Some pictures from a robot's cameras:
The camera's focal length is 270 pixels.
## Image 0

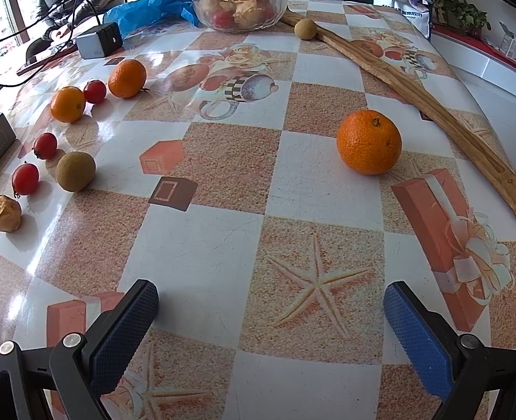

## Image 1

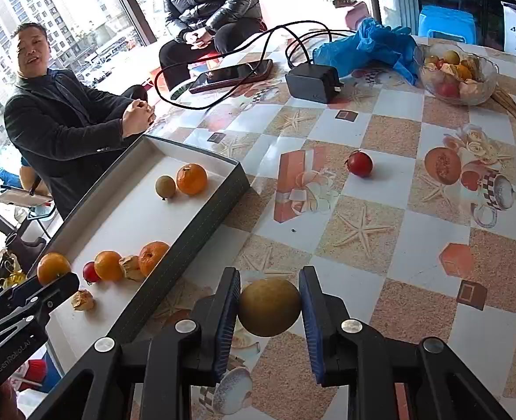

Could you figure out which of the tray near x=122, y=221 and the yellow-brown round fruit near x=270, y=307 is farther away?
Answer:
the tray
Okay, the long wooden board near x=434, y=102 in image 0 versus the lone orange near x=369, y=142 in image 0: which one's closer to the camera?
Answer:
the lone orange
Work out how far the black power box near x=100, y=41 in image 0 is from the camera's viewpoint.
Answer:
25.9 cm
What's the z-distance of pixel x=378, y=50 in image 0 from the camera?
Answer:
25.1 cm
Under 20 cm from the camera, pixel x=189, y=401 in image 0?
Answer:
yes
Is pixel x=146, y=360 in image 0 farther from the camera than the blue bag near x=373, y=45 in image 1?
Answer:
no
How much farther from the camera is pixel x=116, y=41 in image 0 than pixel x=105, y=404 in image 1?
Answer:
24.0 cm
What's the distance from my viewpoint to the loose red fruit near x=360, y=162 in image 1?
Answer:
23.8 cm
